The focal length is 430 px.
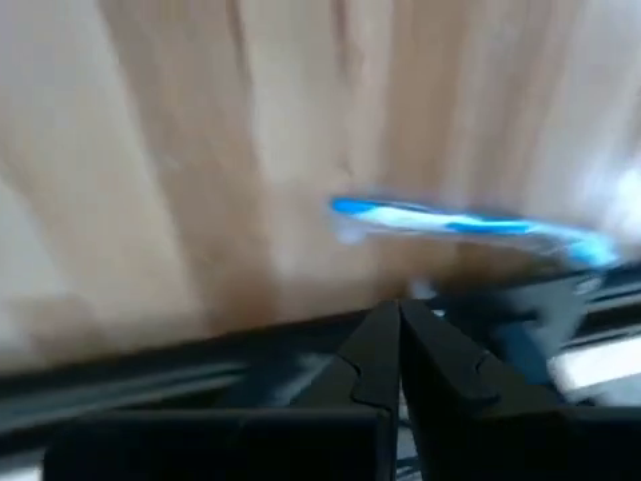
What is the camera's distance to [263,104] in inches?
7.10

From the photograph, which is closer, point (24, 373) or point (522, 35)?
point (522, 35)

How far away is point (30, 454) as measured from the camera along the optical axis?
278 millimetres

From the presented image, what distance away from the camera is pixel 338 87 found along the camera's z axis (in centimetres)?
18.1

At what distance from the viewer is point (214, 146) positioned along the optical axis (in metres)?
0.19

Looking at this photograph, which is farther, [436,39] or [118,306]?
[118,306]

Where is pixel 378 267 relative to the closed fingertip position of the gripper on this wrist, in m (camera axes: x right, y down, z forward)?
(0.014, -0.002, 0.153)

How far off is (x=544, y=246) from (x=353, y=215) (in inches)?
5.59

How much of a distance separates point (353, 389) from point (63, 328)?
0.761ft

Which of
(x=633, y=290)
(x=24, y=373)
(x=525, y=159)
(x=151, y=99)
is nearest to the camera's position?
(x=151, y=99)

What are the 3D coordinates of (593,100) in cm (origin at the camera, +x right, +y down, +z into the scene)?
(14.0, -7.2, 20.7)

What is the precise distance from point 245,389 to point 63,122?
165 millimetres

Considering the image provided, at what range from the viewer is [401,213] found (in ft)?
0.74

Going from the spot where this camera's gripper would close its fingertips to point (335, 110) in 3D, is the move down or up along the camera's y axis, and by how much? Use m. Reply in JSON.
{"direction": "up", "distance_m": 0.075}

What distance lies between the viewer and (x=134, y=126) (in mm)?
177

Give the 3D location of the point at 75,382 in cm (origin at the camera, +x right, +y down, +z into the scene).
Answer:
(-13.5, 7.9, 25.2)

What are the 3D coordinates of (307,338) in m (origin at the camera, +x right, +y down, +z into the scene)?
(-0.007, 0.060, 0.267)

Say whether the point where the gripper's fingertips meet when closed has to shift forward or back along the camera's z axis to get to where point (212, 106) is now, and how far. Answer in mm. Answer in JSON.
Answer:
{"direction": "forward", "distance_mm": 70}

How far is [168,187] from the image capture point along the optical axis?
19.9 centimetres

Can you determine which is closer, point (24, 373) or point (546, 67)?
point (546, 67)

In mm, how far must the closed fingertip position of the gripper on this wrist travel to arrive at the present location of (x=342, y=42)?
114

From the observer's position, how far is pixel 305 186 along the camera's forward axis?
0.694 feet

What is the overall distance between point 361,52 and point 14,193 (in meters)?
0.15

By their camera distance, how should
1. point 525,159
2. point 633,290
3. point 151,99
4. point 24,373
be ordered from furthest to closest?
point 633,290 → point 24,373 → point 525,159 → point 151,99

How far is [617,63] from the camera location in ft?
0.64

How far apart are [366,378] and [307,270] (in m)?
0.19

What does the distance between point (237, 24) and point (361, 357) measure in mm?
136
